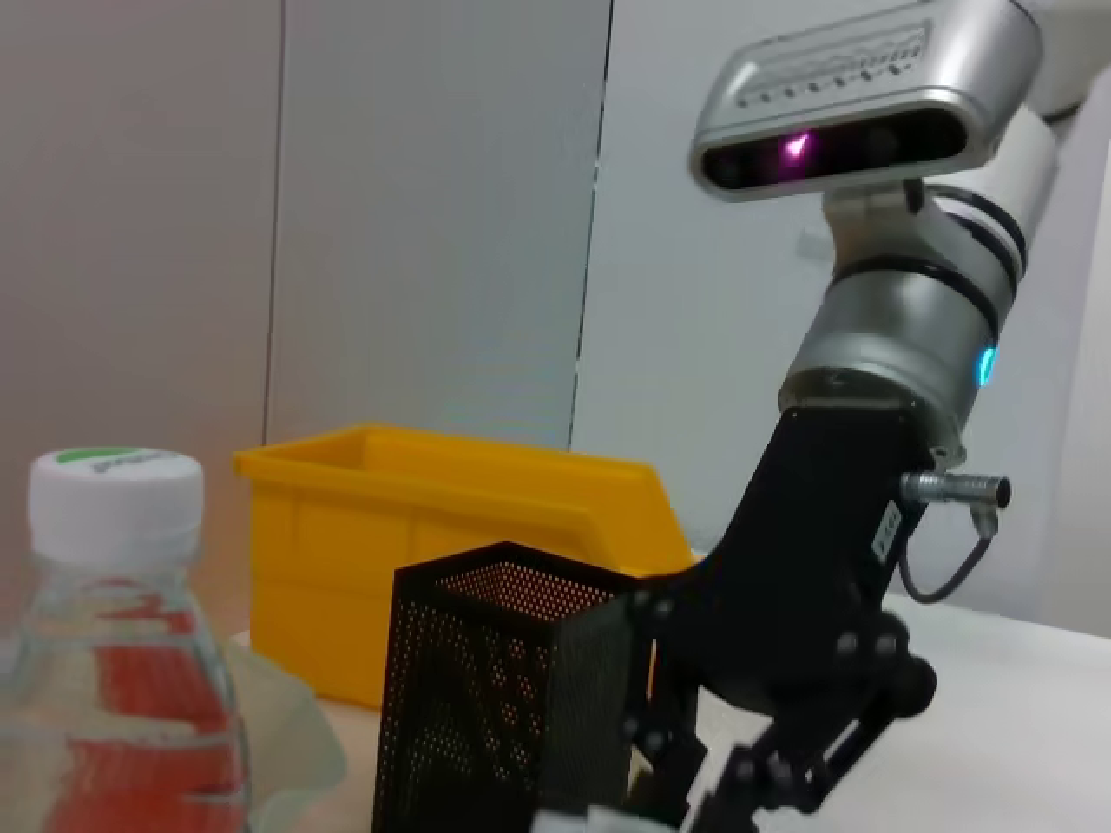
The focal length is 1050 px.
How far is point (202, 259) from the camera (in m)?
0.554
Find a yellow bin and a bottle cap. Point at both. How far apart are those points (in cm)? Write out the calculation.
Yellow bin: at (356, 504), depth ≈ 51.0 cm
Bottle cap: at (106, 507), depth ≈ 20.1 cm
Difference in the image plane ≈ 2.5 cm
Depth difference = 51.0 - 20.1 = 30.9 cm
Distance = √(difference in the image plane² + depth difference²) = √(2.5² + 30.9²) = 31.0 cm
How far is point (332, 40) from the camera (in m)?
0.620
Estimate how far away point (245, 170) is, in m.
0.573
